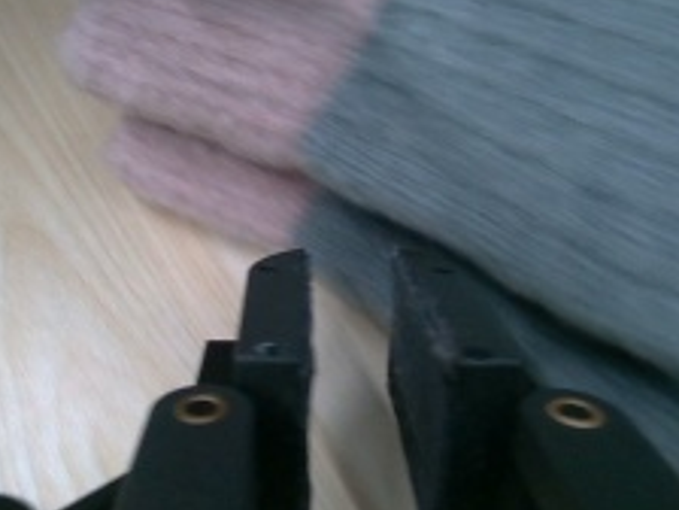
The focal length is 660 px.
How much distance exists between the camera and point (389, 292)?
0.110 m

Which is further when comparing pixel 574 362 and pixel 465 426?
pixel 574 362

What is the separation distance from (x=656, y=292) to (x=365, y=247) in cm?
4.6

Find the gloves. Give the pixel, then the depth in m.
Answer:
(628, 177), 0.120 m

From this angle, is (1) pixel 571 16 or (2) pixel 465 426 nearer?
(2) pixel 465 426

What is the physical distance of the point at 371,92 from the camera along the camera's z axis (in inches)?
4.85

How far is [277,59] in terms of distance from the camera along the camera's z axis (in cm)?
12.5

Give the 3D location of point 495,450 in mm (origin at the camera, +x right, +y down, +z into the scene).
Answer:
(17, 21, 73)

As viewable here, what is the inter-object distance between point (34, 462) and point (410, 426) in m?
0.077

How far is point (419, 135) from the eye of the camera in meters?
0.103

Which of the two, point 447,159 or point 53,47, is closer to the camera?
point 447,159

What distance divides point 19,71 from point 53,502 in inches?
4.34

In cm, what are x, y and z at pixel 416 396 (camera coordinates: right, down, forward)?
(0.9, 1.7, 8.2)

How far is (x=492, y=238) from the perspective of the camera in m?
0.097

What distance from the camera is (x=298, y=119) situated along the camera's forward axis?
0.375 feet

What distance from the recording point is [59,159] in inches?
5.95

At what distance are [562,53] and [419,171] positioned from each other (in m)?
0.052

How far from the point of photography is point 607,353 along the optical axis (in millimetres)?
100
